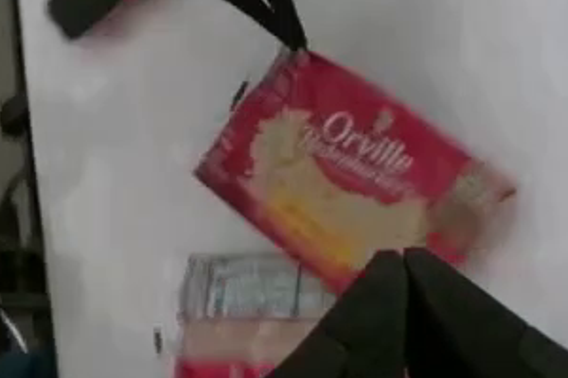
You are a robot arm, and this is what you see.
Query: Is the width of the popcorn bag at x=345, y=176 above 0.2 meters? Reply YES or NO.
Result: NO
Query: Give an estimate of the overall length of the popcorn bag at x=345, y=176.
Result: I'd guess 0.150 meters.
